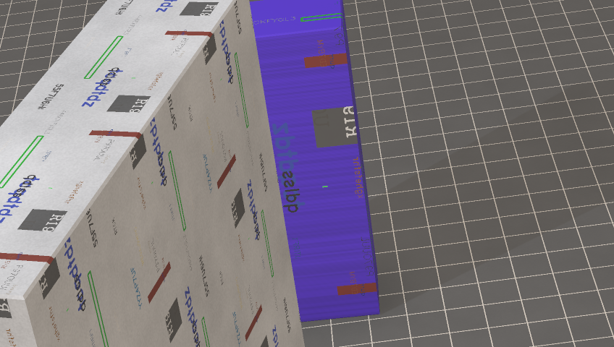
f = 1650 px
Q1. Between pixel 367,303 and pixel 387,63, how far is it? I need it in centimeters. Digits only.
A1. 28.6

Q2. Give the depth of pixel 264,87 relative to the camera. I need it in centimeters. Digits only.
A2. 81.0

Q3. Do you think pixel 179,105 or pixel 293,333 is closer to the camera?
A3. pixel 179,105

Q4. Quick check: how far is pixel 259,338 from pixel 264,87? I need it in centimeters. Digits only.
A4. 19.6

